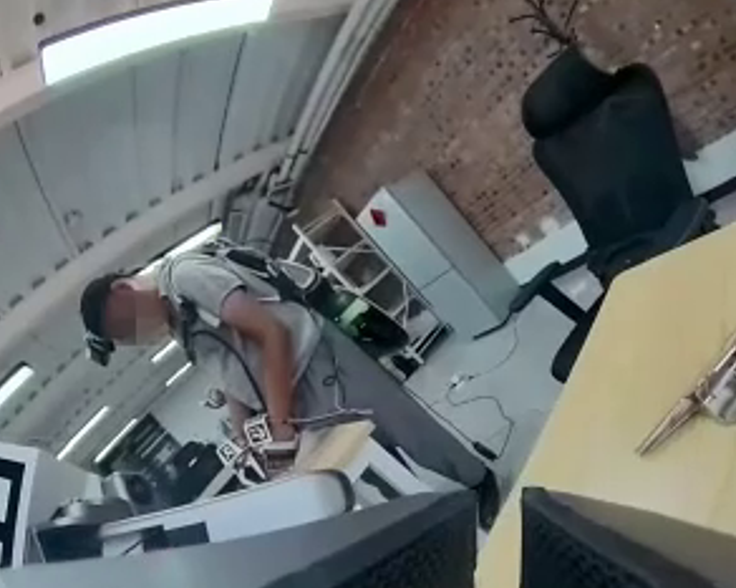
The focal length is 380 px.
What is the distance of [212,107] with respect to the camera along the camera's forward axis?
299.8 centimetres

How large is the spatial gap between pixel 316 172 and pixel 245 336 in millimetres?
3453

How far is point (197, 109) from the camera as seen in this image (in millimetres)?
2895

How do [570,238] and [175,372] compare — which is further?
[175,372]

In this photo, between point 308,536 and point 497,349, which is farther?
point 497,349

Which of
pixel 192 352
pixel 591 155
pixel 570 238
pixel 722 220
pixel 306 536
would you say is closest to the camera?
pixel 306 536

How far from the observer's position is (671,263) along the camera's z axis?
1.499 ft

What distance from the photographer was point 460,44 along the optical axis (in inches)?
97.78

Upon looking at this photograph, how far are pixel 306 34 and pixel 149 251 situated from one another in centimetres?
260.8

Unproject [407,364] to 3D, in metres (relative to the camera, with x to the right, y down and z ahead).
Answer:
(0.388, 0.736, 3.965)

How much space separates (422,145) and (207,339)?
8.552ft

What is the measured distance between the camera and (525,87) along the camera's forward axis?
233.7 cm

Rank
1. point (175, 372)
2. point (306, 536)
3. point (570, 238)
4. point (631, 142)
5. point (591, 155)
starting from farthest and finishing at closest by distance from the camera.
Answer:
point (175, 372)
point (570, 238)
point (591, 155)
point (631, 142)
point (306, 536)

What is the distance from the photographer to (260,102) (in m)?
3.38

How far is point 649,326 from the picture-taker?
395 mm

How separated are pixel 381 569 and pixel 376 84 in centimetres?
361.7

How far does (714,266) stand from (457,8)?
2823mm

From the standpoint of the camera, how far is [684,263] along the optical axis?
427 mm

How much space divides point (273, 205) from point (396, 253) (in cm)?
177.9

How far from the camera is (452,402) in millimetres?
2635

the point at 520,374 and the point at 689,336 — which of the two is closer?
the point at 689,336

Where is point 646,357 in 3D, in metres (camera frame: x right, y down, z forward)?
(0.316, 0.075, 0.358)

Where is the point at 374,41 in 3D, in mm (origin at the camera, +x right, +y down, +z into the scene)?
(-54, -2066, 2907)
